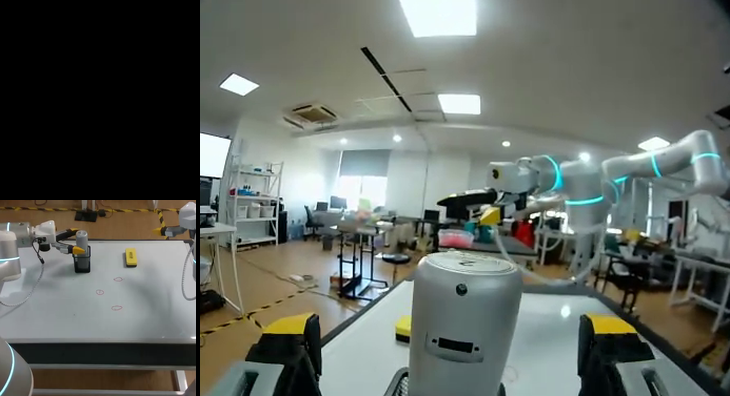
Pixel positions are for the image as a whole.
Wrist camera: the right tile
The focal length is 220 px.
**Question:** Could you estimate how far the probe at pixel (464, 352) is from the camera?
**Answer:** 69 millimeters.

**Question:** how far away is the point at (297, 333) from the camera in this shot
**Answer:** 55 millimeters.

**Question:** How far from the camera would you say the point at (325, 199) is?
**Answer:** 5090 millimeters.

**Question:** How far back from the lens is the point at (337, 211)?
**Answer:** 4883 millimeters.

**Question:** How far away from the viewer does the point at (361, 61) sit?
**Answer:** 2048 millimeters.

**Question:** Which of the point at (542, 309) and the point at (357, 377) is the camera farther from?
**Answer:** The point at (542, 309).

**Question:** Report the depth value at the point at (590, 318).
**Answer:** 74 millimeters.

